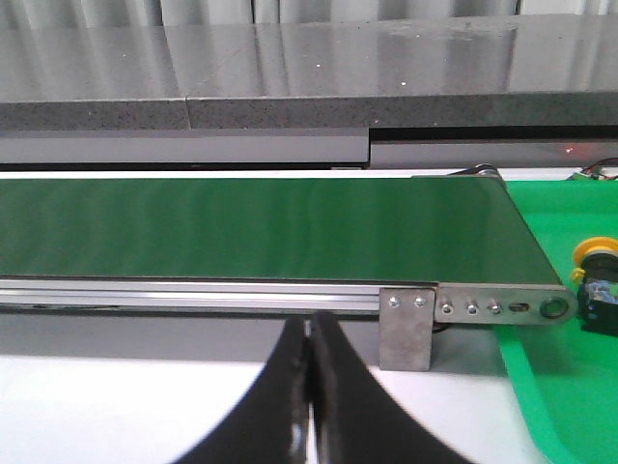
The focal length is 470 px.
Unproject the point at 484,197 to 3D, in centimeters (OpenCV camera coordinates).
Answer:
(14.3, -1.9, 38.4)

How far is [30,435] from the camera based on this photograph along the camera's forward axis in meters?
0.294

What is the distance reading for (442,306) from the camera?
29.0 centimetres

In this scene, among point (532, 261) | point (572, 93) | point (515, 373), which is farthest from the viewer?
point (572, 93)

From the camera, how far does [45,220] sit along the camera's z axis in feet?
1.256

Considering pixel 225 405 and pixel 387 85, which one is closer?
pixel 225 405

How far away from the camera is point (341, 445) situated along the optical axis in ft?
0.211

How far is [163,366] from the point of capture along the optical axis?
1.114 feet

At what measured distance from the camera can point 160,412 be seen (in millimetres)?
306

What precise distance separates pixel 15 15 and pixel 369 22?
0.893 meters

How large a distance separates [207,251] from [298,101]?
0.942 ft

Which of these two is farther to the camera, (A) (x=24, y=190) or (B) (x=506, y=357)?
(A) (x=24, y=190)

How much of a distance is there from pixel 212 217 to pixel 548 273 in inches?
9.46

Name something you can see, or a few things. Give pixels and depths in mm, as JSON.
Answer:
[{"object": "metal bracket", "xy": [406, 330], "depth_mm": 305}, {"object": "green tray", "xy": [550, 386], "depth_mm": 305}, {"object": "button", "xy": [597, 281], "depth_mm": 345}]

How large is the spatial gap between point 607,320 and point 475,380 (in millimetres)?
106

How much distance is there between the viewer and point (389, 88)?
57.7cm

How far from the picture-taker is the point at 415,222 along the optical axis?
1.167ft

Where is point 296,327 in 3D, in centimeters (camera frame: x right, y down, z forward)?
(-0.2, 2.3, 10.4)
